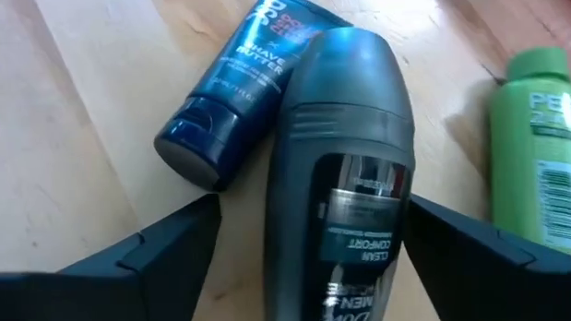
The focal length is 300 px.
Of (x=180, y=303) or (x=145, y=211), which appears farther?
(x=145, y=211)

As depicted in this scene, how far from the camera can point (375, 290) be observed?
76mm

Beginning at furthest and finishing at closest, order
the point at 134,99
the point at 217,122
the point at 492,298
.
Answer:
1. the point at 134,99
2. the point at 217,122
3. the point at 492,298

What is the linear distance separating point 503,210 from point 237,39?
11.8 cm

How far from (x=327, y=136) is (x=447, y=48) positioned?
11.3cm

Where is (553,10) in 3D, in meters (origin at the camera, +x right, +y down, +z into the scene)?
(0.153, -0.086, 0.170)

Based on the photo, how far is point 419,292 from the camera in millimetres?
110

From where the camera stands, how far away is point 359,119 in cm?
7.9

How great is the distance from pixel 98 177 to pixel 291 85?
0.246 feet

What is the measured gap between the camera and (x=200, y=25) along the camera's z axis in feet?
0.434

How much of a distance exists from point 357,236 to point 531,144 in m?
0.087

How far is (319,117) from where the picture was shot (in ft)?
0.258

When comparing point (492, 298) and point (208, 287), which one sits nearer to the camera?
point (492, 298)

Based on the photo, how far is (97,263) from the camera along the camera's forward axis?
6.1cm

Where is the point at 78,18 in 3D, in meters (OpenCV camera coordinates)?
(-0.086, -0.059, 0.124)

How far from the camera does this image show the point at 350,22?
0.474 ft

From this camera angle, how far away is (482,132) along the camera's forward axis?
13.7 centimetres
